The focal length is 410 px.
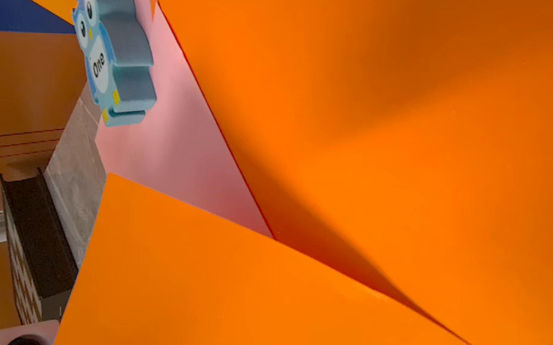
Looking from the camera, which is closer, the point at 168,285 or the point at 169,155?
the point at 168,285

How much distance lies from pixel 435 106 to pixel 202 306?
13.5 centimetres

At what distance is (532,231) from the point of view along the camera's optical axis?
8.5cm

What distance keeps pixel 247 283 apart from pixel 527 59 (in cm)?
12.7

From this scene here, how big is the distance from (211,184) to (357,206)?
99mm

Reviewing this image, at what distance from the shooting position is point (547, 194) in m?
0.080

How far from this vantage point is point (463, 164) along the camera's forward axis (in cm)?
9.5

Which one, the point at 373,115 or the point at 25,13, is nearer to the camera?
the point at 373,115

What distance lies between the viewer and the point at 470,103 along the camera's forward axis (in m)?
0.090

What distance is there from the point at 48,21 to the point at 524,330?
0.317 metres

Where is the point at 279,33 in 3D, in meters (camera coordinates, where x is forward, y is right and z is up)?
(0.142, 0.002, 0.044)

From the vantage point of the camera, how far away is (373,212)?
4.78 inches

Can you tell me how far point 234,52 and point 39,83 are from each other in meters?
0.272

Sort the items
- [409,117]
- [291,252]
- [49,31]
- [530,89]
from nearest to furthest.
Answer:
[530,89], [409,117], [291,252], [49,31]

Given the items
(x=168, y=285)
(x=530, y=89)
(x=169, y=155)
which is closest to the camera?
(x=530, y=89)

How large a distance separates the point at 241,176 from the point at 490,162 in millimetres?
112

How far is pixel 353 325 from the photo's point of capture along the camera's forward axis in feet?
0.425

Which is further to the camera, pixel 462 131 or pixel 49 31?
pixel 49 31

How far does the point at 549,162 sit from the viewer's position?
78 millimetres

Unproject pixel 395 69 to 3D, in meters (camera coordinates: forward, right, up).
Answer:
(0.106, 0.032, 0.026)

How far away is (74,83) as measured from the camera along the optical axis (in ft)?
1.310

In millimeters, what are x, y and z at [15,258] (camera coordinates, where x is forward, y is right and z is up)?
(624, -329, -106)

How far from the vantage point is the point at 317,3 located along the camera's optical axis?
125mm
